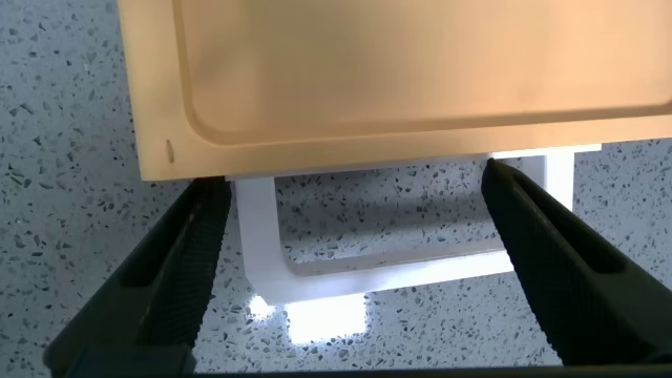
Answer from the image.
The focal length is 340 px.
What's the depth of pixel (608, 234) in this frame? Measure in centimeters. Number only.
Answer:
20.8
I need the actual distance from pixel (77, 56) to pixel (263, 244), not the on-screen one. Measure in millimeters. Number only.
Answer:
121
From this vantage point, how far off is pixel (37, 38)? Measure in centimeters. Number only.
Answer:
14.7
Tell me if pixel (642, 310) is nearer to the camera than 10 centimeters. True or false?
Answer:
True.
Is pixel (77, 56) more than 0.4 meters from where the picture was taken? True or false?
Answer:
False.
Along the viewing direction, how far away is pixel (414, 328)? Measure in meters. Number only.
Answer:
0.192
